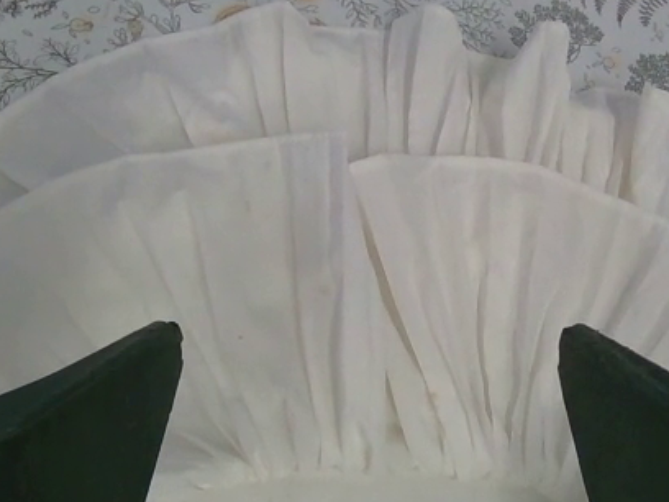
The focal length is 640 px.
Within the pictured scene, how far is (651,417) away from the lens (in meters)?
0.096

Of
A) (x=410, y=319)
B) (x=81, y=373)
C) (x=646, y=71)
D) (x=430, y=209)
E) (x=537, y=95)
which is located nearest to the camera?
(x=81, y=373)

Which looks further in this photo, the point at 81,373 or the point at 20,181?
the point at 20,181

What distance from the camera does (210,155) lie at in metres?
0.353

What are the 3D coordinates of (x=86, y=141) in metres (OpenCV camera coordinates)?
(-0.137, -0.060, 0.364)

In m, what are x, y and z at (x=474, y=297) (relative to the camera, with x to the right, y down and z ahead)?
(0.079, 0.026, 0.352)

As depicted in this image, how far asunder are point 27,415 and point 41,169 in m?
0.291

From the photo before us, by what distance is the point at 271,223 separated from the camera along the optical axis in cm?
33.7

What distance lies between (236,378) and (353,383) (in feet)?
0.186

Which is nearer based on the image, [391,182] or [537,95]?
[391,182]

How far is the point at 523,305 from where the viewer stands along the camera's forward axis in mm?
352

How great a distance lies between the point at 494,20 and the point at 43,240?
1.058 ft

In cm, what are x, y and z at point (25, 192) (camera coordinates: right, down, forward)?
(-16.1, -3.0, 34.5)

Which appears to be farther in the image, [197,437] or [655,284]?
[655,284]

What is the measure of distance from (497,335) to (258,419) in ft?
0.446

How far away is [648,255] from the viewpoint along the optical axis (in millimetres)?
369

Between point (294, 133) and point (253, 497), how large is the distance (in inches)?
7.43

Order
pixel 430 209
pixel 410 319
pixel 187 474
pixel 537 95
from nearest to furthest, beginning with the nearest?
1. pixel 187 474
2. pixel 410 319
3. pixel 430 209
4. pixel 537 95

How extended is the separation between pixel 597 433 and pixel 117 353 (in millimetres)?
94

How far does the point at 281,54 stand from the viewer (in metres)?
0.389

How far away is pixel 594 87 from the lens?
1.449 ft

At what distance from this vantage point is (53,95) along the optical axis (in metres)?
0.372

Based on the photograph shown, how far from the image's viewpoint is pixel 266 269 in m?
0.327
